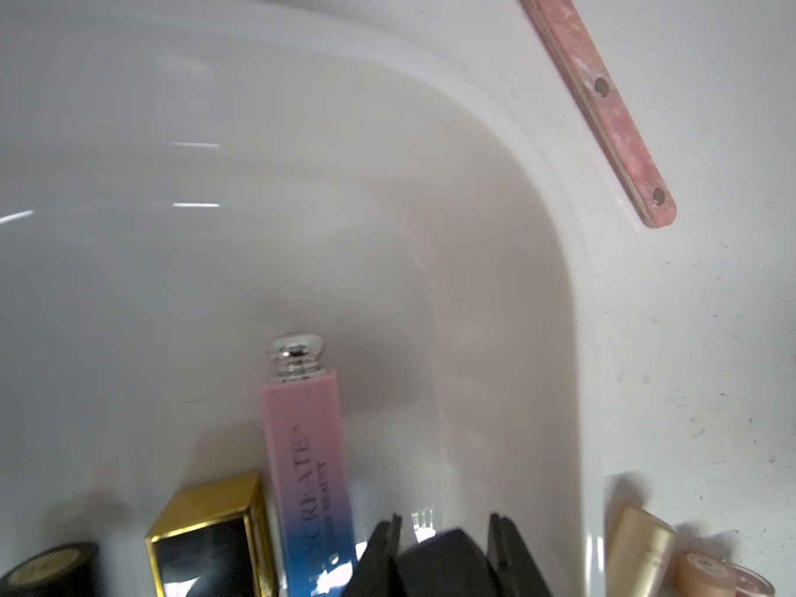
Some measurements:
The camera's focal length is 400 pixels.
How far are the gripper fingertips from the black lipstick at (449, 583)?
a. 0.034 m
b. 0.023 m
b.
